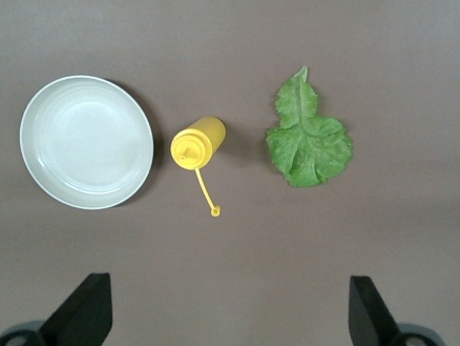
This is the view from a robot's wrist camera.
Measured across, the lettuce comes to 9.6cm.
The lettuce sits 57.7cm from the camera.
